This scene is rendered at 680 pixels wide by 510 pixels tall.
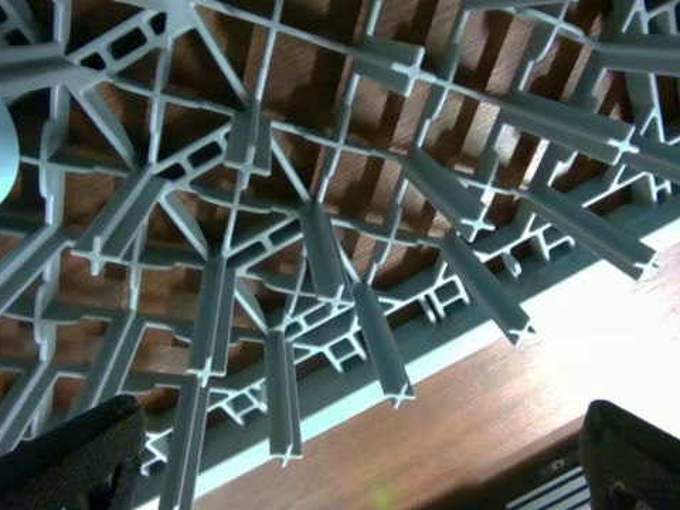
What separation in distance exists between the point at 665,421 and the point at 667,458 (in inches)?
15.17

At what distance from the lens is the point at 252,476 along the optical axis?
322mm

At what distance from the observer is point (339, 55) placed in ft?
0.671

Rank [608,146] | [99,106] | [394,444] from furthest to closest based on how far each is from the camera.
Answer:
[394,444]
[99,106]
[608,146]

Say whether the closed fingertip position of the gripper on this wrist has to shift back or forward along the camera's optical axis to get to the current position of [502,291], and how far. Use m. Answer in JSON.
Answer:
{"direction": "forward", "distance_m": 0.094}

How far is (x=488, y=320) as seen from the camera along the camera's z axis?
0.250 metres

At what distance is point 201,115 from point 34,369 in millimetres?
150

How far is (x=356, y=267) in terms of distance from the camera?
252 millimetres

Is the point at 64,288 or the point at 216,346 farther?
the point at 64,288

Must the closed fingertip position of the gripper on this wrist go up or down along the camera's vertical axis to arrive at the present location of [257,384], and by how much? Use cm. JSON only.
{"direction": "down", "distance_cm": 3.8}

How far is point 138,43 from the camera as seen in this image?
0.184 metres

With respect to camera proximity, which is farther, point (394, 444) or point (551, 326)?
point (394, 444)

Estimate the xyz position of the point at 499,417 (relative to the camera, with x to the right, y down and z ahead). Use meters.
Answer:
(0.117, 0.119, 0.331)

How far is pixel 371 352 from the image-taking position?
0.194 meters

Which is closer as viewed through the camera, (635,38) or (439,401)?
(635,38)

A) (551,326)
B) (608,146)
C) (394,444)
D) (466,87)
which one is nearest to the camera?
(608,146)

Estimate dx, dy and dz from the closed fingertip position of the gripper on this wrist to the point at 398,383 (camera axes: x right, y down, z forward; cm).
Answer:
(1.9, 1.5, 8.2)

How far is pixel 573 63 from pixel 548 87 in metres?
0.015

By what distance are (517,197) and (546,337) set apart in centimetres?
12.2

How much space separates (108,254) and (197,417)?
0.421 ft

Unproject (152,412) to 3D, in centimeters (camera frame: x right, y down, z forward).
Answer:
(-11.0, 9.3, 27.4)

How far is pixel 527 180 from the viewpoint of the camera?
245 mm

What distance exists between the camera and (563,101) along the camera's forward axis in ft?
0.748

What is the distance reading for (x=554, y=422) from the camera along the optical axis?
0.344 meters

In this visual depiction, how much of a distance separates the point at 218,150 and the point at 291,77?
46 millimetres

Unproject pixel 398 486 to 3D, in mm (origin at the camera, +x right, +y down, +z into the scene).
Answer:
(45, 178, 350)

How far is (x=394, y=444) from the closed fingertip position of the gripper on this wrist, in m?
0.257
